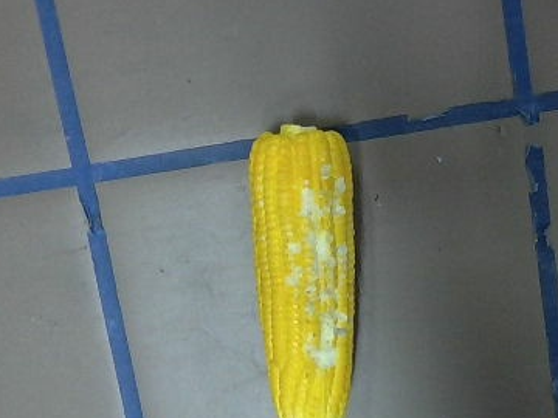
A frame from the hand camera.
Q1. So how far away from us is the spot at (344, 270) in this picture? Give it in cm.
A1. The camera is 35.7 cm from the spot at (344, 270).

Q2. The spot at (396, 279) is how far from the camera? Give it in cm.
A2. About 38.7 cm.

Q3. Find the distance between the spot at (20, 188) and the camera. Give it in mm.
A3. Roughly 397 mm from the viewpoint.

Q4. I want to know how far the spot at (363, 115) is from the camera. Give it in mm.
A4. Close to 377 mm.

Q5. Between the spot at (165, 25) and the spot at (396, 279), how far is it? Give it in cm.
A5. Somewhere around 18.0 cm.

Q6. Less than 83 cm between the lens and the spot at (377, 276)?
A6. yes

